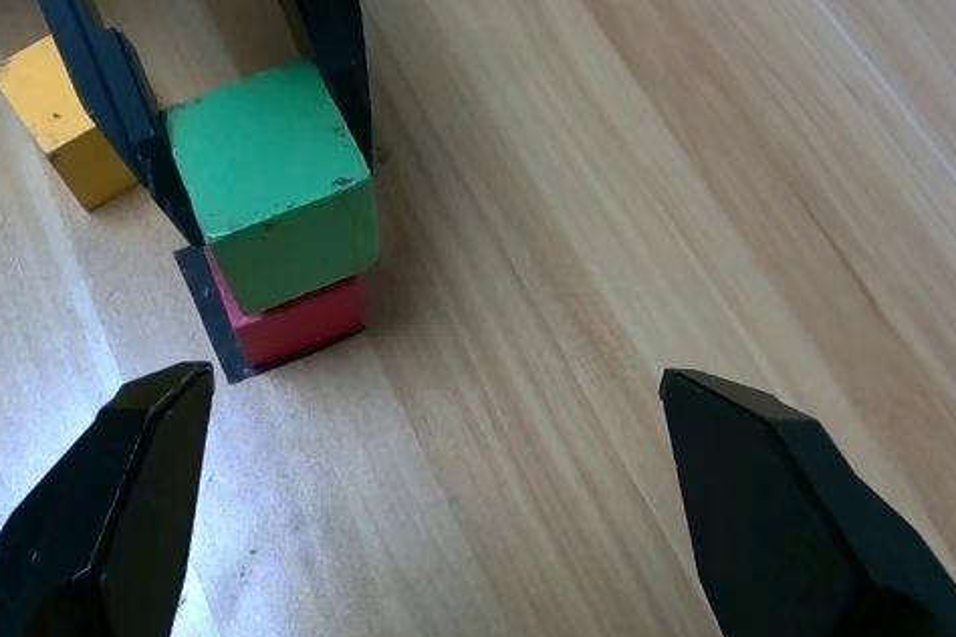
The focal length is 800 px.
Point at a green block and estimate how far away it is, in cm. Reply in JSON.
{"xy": [275, 174], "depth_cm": 18.3}
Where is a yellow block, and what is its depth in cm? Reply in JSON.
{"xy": [33, 81], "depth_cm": 25.6}
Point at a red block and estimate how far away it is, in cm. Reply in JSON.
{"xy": [281, 333], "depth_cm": 24.5}
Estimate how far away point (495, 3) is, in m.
0.317
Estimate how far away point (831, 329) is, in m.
0.270
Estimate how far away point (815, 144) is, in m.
0.296
